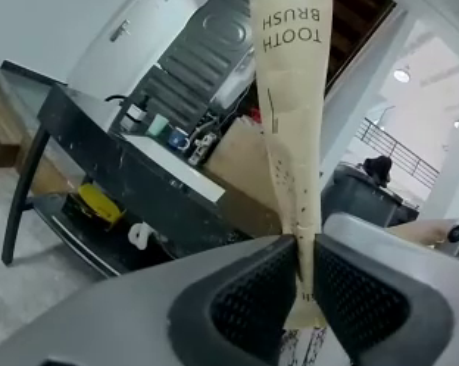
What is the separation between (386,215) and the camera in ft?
4.521

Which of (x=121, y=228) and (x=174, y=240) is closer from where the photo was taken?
(x=174, y=240)

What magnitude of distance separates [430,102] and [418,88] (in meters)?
0.670

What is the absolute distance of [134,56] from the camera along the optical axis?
3.003 meters

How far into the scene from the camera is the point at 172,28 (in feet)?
10.397

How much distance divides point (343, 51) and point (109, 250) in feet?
7.802

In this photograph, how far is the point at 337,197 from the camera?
4.724 ft

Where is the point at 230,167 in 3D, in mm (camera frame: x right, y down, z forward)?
(2, -80, 1147)

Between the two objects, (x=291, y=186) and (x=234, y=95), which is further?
(x=234, y=95)

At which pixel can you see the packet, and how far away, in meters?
[290, 93], 0.090 meters

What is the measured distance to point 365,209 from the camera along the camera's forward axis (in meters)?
1.400

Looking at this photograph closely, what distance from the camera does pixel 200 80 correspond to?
1.348m

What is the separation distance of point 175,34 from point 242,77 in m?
2.804

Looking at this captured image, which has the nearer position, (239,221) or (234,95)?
(239,221)

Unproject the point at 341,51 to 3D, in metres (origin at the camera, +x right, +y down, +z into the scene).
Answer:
(1.072, -1.298, 1.742)

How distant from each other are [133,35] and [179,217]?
3098 millimetres

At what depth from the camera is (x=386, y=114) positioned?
4.828 meters

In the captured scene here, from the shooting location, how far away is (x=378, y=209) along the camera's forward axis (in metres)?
1.378
